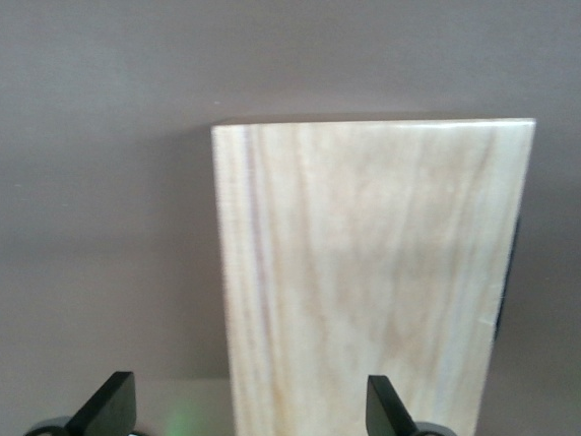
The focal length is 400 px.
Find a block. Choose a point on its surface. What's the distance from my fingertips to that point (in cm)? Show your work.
Where the fingertips would meet: at (251, 397), depth ~ 16.4 cm
Block: at (367, 231), depth ~ 34.2 cm
Ahead = object depth - fingertip depth = 34.2 - 16.4 = 17.8 cm
Right of the fingertips ~ 8.9 cm
Down from the fingertips ~ -7.7 cm
Distance = sqrt(ahead**2 + right**2 + down**2) = sqrt(17.8**2 + 8.9**2 + (-7.7)**2) = 21.3 cm
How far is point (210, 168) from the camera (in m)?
0.53
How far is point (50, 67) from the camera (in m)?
0.49
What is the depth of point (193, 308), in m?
0.60
